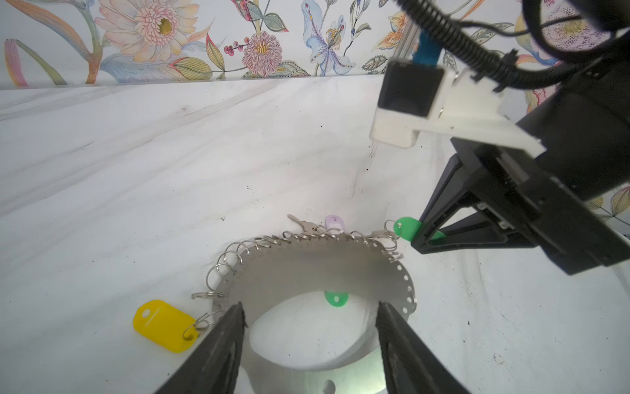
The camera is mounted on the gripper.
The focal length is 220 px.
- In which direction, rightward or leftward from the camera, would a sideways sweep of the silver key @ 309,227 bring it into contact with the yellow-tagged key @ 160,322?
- leftward
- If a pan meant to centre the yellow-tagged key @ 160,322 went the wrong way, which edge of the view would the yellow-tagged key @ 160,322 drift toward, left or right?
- left
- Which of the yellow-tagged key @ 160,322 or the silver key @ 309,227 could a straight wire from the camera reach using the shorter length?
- the yellow-tagged key
